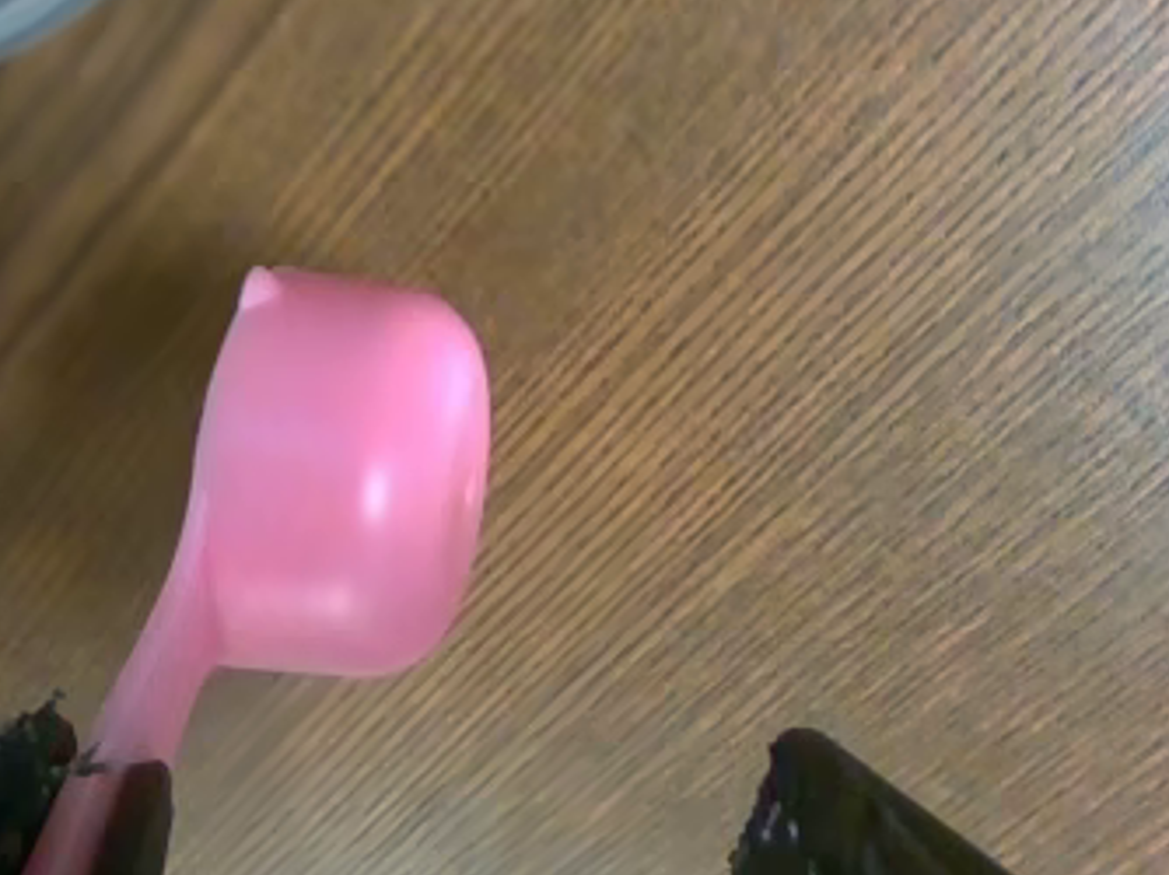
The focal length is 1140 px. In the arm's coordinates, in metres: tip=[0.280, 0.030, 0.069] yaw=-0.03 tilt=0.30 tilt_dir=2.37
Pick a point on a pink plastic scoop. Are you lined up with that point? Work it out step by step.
Pink plastic scoop: pixel (313, 537)
Where the gripper would land: (551, 476)
Error right in the picture ≈ -0.021 m
Error up in the picture ≈ 0.006 m, after correcting for the viewing angle (in raw pixels, the point is below the landing spot)
Picture right, in the arm's axes = (cos(yaw), sin(yaw)) = (cos(-0.03), sin(-0.03)) = (1.000, -0.030)
Picture up, in the arm's axes = (-sin(yaw), cos(yaw)) = (0.030, 1.000)
Move = error right * picture right + error up * picture up = -0.021 * (1.000, -0.030) + 0.006 * (0.030, 1.000) = (-0.021, 0.007) m
Goal = tip + move = (0.280, 0.030) + (-0.021, 0.007) = (0.259, 0.037) m
Length of the move = sqrt((-0.021)^2 + 0.007^2) = 0.022 m
Lined up (within 0.02 m)? 0.022 >= 0.02, so no
